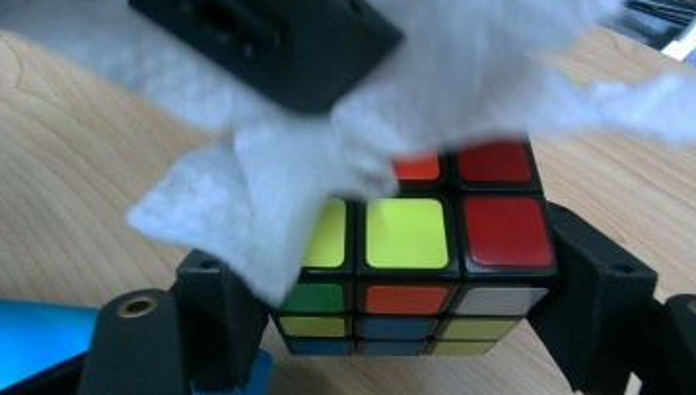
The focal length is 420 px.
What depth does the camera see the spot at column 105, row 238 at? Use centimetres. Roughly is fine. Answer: 20 cm
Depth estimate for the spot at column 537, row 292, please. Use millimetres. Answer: 70 mm
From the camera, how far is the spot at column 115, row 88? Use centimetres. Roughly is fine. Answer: 26 cm
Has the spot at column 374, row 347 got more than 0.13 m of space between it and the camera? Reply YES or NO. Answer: NO
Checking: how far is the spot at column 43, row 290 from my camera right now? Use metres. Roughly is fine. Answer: 0.18 m
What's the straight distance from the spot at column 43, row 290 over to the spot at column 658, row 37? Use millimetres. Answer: 1868 mm
